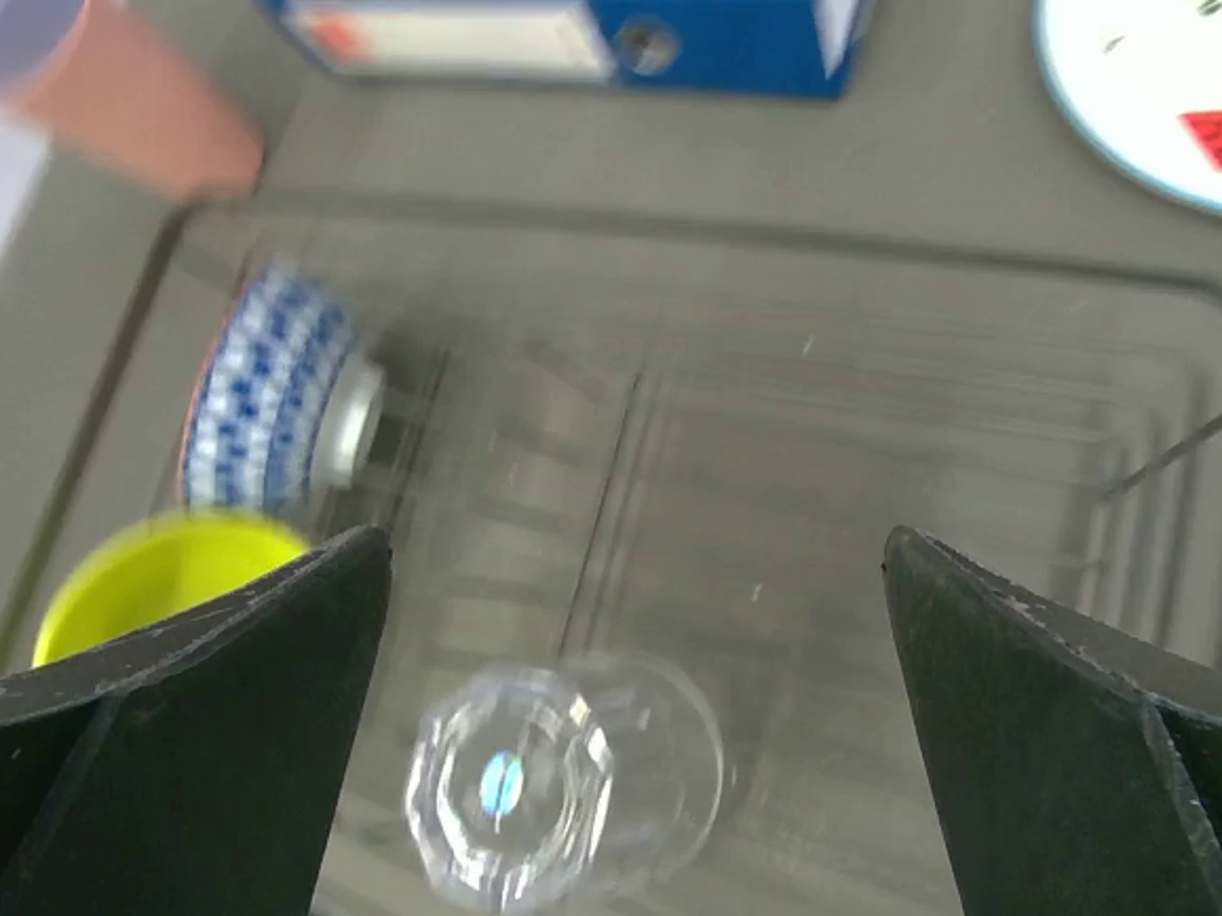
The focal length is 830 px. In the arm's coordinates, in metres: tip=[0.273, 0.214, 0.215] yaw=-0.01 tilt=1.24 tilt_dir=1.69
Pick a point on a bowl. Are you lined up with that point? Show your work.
Bowl: pixel (176, 562)
Going straight down, the gripper lands at: (817, 648)
Error right in the image ≈ -0.233 m
Error up in the image ≈ 0.029 m
Image right, in the arm's axes = (cos(yaw), sin(yaw)) = (cos(-0.01), sin(-0.01)) = (1.000, -0.010)
Image up, in the arm's axes = (-sin(yaw), cos(yaw)) = (0.010, 1.000)
Move = error right × image right + error up × image up = -0.233 × (1.000, -0.010) + 0.029 × (0.010, 1.000) = (-0.233, 0.031) m
Target = tip + move = (0.273, 0.214) + (-0.233, 0.031) = (0.040, 0.245) m
Distance to move = √((-0.233)² + 0.031²) = 0.235 m
Lined up (within 0.02 m)? 0.235 ≥ 0.02, so no
